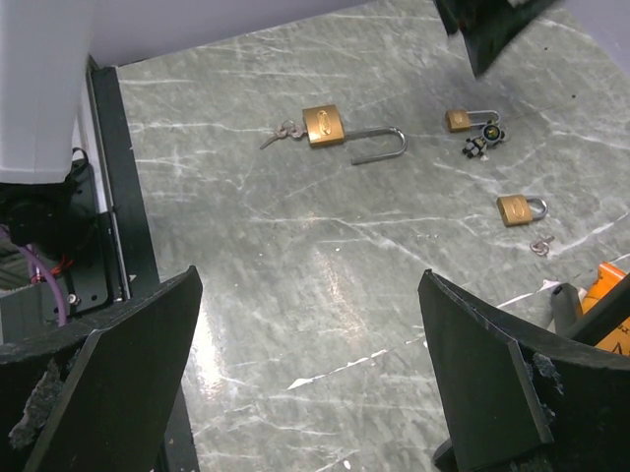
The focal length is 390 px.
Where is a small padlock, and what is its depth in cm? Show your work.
Position in the image: (515, 210)
Endpoints: (520, 195), (525, 223)
Size in pixels = sqrt((525 - 520)**2 + (223 - 195)**2) = 28 px
Actual size ~ 3.6 cm
Distance = focal length * actual size / size in pixels = 390 * 3.6 / 28 = 50.1 cm
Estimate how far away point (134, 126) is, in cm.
52.5
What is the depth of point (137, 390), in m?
0.101
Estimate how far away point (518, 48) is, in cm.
58.5
